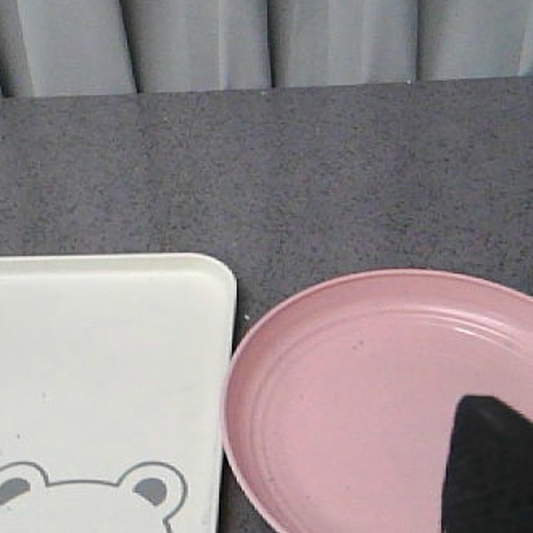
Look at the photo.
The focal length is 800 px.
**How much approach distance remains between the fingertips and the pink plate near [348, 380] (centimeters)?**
27.3 cm

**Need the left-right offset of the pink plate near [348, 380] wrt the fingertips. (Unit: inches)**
Right: 3.1 in

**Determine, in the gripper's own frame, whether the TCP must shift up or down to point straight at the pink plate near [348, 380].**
Down

